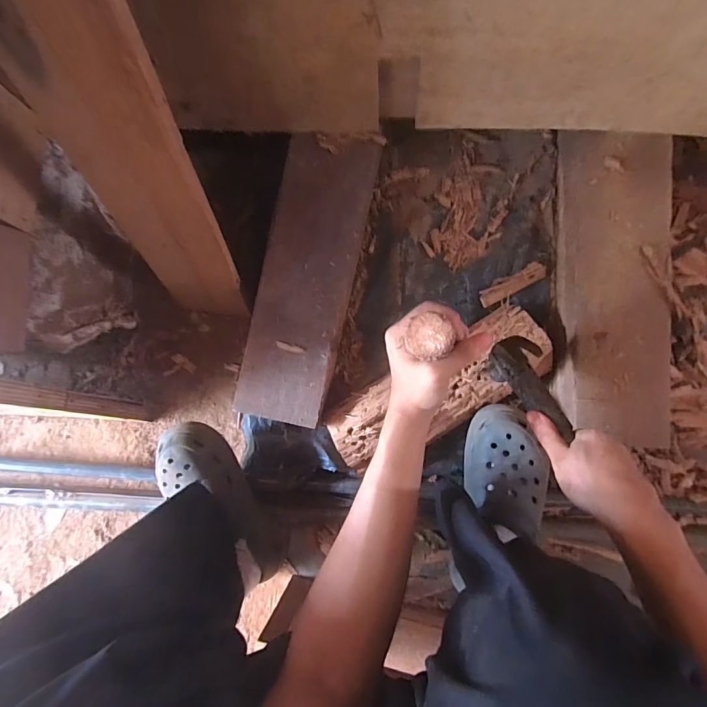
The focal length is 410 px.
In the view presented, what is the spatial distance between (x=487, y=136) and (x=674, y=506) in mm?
565

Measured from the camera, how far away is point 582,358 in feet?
1.689

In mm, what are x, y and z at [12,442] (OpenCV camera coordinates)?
(-567, 148, 677)

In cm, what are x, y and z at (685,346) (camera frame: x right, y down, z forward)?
(45.3, -0.9, 55.6)

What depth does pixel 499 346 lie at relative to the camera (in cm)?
44.8

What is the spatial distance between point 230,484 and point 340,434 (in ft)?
0.521

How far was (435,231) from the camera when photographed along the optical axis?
58.5 cm

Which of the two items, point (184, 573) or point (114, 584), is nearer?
point (114, 584)

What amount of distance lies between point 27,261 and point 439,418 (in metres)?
0.562

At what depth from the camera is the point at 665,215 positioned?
0.508 m

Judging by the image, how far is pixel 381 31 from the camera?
0.392m

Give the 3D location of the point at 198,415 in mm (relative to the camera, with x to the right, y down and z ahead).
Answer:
(-244, 97, 644)

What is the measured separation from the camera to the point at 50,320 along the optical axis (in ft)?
1.881

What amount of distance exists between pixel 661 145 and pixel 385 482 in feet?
1.792

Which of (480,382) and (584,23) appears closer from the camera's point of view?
(584,23)

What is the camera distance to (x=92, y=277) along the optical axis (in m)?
0.611

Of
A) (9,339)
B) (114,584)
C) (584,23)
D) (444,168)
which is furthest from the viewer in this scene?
(444,168)

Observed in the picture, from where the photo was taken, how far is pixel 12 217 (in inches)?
19.83

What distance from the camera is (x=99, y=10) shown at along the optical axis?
268mm

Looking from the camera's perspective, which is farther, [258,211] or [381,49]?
[258,211]

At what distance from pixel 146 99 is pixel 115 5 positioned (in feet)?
0.197

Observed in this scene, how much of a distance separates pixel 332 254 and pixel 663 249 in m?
0.413

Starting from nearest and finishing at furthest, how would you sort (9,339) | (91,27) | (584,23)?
(91,27)
(584,23)
(9,339)
